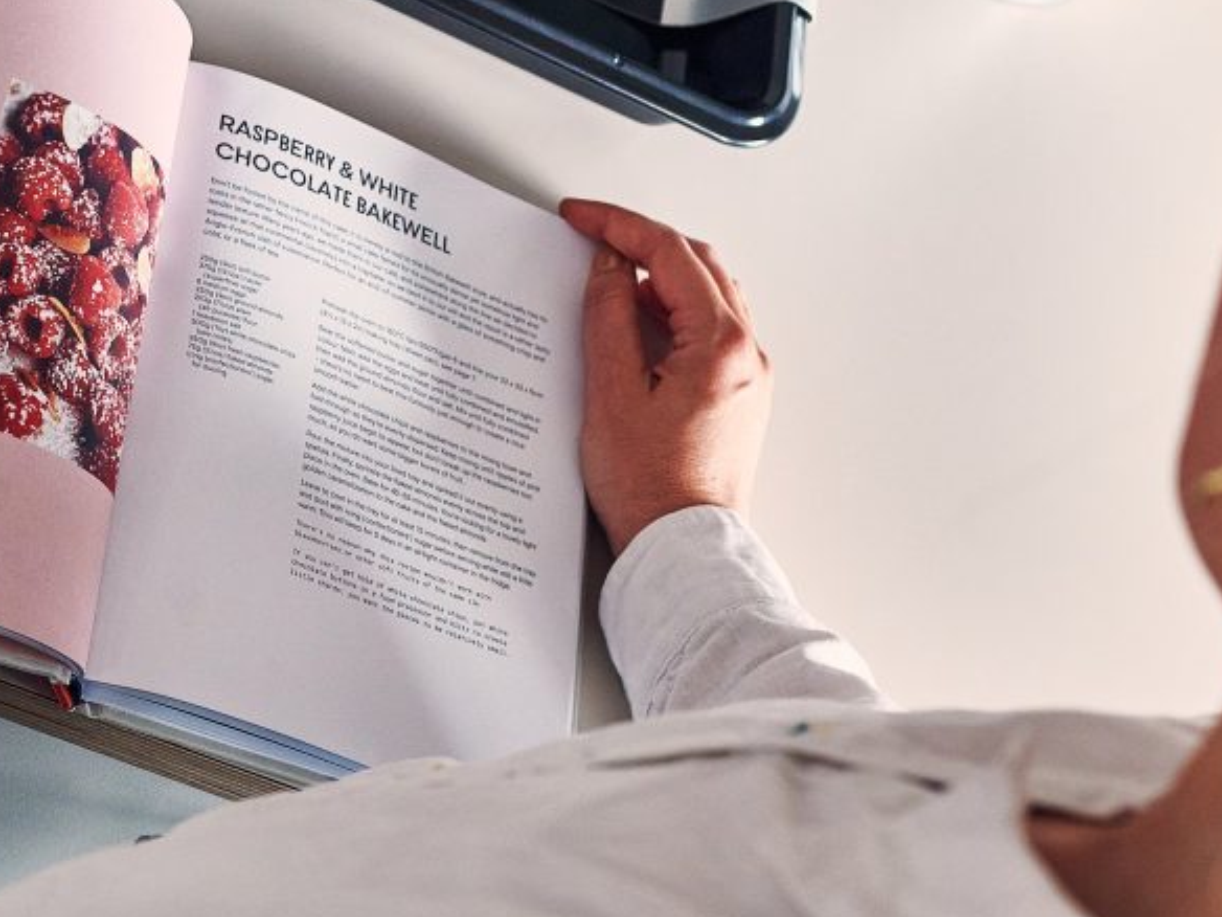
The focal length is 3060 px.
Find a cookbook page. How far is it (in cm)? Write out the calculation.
Pixel: (350, 442)
Endpoints: (319, 107), (375, 761)
Span in the image = sqrt((375 - 319)^2 + (761 - 107)^2) = 656 px
Physical span ≈ 21.5 cm
Depth = focal length * physical span / span in the image = 3060 * 21.5 / 656 = 100.3 cm
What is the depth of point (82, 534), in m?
0.923
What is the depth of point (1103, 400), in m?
1.186
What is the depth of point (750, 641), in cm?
98.2
